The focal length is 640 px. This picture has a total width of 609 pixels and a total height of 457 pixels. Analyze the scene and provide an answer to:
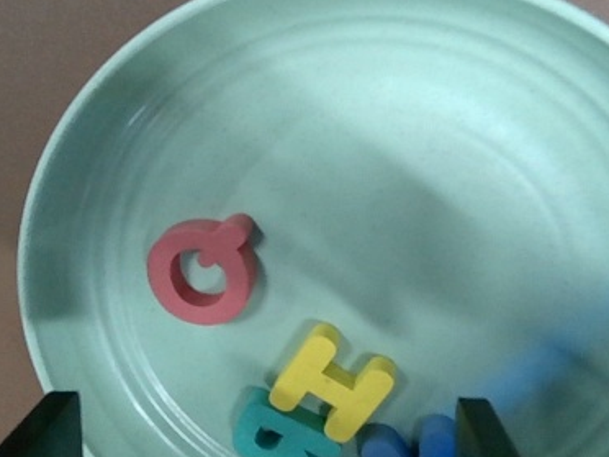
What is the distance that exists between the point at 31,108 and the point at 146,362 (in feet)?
0.290

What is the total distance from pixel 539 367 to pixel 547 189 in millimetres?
58

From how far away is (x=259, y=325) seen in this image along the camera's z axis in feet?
0.677

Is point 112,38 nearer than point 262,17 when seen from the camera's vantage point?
No

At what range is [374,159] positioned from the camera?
0.575 ft

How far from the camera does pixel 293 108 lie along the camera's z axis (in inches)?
6.61

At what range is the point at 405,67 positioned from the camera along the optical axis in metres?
0.160

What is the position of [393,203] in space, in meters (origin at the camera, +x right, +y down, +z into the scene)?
(0.026, -0.007, 0.183)

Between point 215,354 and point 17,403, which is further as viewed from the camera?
point 17,403

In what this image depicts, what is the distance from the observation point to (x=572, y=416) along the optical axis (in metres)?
0.197

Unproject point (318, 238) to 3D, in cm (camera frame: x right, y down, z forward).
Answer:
(0.4, 0.3, 19.1)

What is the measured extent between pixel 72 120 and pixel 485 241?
118 mm

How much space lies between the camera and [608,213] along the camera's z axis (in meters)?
0.173

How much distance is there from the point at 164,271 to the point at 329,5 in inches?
3.56

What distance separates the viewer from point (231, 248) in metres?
0.184

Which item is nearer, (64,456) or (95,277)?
(64,456)

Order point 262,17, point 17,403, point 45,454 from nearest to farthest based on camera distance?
point 45,454 < point 262,17 < point 17,403

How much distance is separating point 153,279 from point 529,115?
4.62 inches

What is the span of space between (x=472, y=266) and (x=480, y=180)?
0.091ft

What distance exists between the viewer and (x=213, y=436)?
222 mm

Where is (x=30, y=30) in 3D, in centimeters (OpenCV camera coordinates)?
(-7.9, -5.7, 17.9)

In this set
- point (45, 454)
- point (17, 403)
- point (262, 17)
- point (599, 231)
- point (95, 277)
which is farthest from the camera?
point (17, 403)

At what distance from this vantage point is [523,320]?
193 mm
